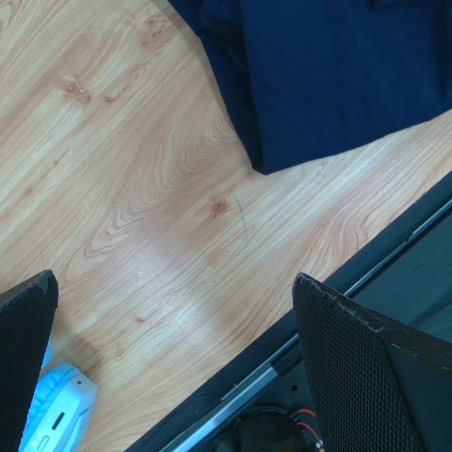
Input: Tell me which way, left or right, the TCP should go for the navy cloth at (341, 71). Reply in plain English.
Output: For alignment with the navy cloth at (341, 71), the direction of travel is right.
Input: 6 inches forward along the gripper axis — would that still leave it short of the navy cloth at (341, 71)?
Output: Yes.
